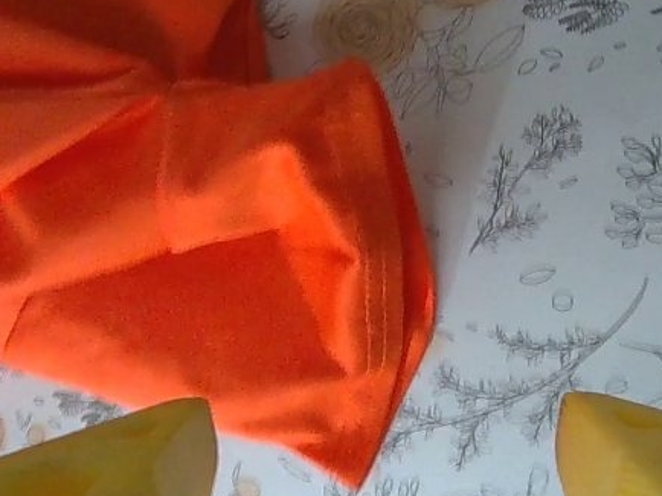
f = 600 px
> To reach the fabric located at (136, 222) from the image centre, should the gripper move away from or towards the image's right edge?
away from
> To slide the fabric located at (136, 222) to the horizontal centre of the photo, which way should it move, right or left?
right
